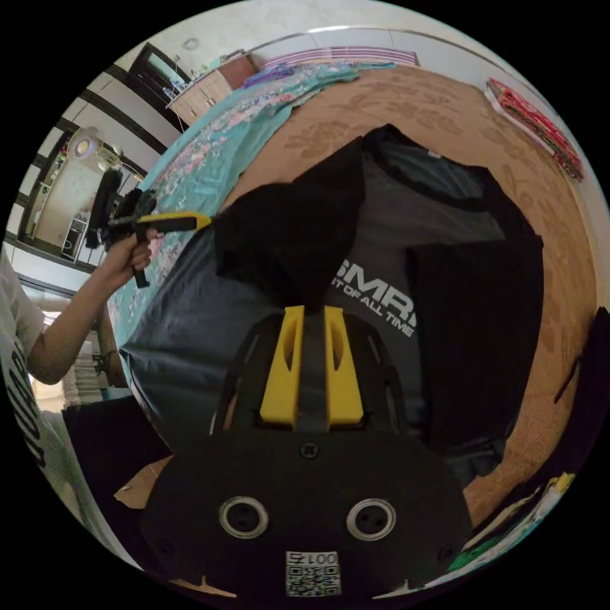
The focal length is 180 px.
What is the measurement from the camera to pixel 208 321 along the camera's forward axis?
26.3 cm

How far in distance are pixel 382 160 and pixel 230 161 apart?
1.187ft

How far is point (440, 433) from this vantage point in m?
0.143

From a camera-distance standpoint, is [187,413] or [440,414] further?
[187,413]

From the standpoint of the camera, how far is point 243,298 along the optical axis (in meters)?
0.250

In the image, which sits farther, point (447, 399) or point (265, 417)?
point (447, 399)

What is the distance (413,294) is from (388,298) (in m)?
0.031

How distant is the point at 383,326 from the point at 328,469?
0.174 metres

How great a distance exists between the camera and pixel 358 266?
210mm

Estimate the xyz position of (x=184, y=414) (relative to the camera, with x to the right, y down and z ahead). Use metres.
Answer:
(-0.211, 0.177, 0.235)

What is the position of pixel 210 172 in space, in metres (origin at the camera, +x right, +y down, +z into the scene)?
(-0.271, -0.388, 0.366)

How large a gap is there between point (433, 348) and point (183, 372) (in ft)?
1.212

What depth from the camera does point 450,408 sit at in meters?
0.147

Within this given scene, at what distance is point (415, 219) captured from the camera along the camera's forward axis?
0.197 m

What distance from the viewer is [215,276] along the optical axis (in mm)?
273

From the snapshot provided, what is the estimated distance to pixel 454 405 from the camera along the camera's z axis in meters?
0.146

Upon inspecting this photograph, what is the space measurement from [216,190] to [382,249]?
0.393 m

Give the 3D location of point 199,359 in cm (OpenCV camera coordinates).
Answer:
(-17.3, 7.7, 25.3)

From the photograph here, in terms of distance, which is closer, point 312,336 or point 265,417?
point 265,417

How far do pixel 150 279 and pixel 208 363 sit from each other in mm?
320

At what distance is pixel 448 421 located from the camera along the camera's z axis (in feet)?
0.470

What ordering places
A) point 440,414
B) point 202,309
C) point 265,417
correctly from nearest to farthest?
point 265,417 < point 440,414 < point 202,309

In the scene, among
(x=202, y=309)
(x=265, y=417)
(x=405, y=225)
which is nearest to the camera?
(x=265, y=417)
